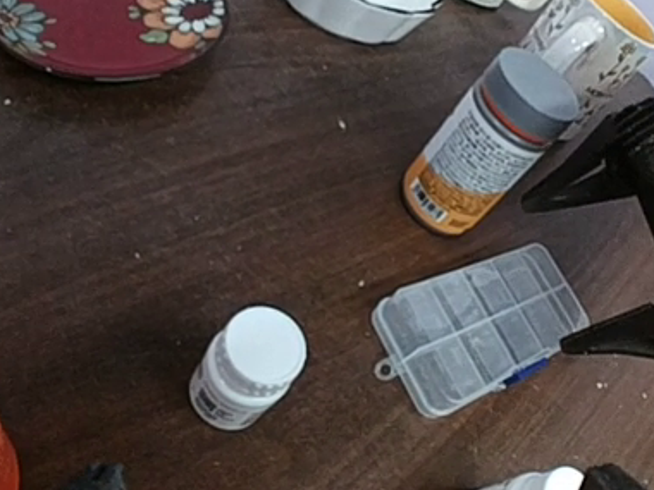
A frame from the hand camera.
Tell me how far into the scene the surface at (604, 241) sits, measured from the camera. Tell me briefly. Approximately 40.9 cm.
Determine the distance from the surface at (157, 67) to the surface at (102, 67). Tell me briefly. ~3.1 cm
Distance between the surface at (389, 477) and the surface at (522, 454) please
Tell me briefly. Estimated: 8.0 cm.
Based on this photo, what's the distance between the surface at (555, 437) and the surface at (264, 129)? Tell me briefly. About 24.0 cm, straight-line.
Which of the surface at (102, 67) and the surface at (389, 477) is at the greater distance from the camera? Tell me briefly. Farther: the surface at (102, 67)
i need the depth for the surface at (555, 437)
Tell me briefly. Approximately 29.1 cm.
